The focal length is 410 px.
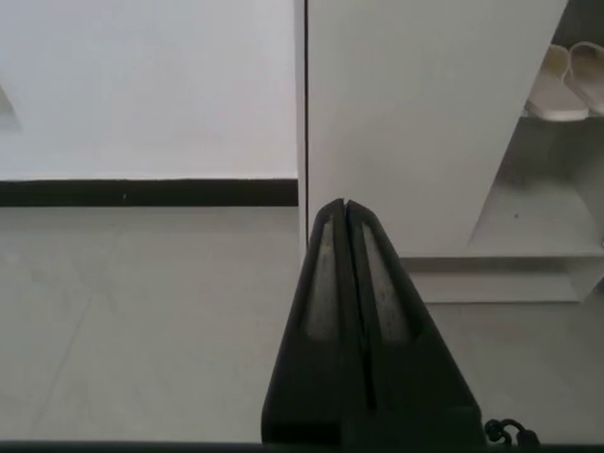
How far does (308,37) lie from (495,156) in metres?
0.27

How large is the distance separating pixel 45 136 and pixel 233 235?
1.299ft

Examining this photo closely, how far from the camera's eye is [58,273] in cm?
78.2

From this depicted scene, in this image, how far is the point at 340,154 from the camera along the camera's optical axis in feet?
1.58

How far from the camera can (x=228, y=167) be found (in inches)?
32.93

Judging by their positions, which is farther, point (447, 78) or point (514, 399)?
point (514, 399)

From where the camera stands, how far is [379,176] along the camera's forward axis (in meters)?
0.51

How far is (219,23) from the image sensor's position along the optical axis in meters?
0.65

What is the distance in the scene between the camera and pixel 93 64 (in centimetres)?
69.7

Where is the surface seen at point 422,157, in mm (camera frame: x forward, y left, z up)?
(492, -143, 82)

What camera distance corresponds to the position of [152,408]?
0.61 meters

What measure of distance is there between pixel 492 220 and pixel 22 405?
780 mm

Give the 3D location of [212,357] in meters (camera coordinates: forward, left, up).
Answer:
(0.659, 0.143, -0.209)

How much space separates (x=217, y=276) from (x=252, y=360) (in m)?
0.18

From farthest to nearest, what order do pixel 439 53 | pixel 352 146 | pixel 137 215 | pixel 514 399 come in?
pixel 137 215 → pixel 514 399 → pixel 352 146 → pixel 439 53

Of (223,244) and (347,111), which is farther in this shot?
(223,244)

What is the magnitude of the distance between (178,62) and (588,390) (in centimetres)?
83.6

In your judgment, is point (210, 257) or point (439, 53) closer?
point (439, 53)

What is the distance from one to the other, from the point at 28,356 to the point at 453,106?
0.73 m

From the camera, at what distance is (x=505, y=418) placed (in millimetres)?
597

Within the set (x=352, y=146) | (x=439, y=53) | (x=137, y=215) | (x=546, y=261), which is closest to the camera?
(x=439, y=53)

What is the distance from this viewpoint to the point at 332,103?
0.44 metres

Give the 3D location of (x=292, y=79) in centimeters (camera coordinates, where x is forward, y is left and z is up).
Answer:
(69.5, 1.6, 24.5)
